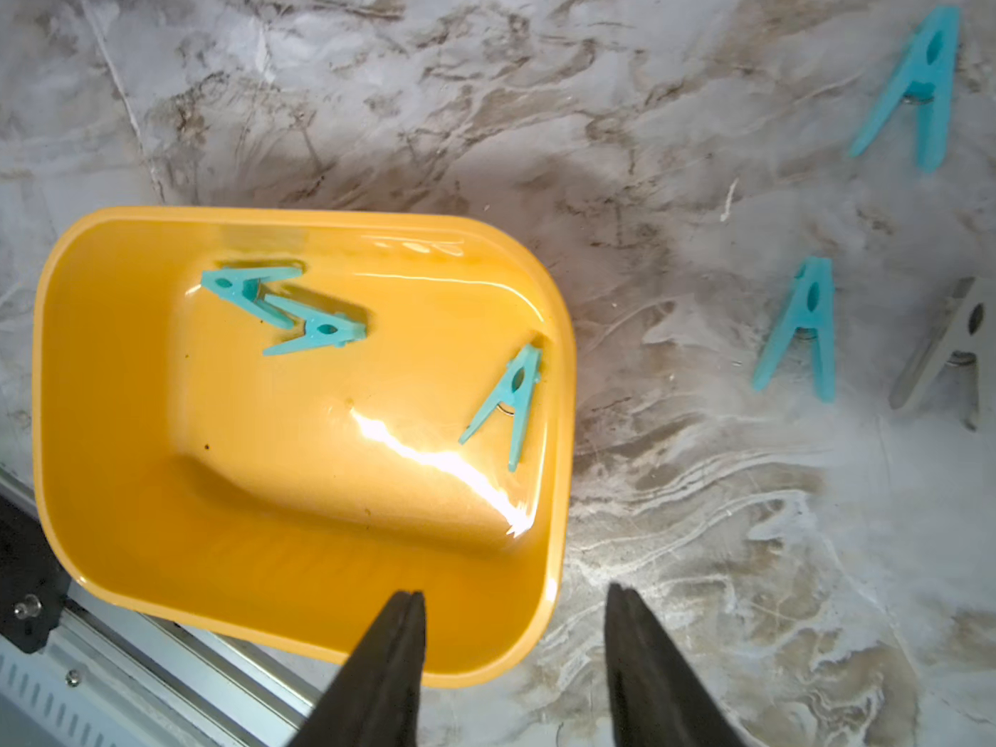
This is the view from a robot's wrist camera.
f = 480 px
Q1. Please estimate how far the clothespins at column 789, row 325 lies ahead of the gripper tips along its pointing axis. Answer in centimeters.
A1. 11.8 centimeters

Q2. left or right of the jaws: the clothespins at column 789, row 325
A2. Right

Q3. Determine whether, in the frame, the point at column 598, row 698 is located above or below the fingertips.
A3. Below

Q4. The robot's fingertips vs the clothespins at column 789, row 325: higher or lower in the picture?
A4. Lower

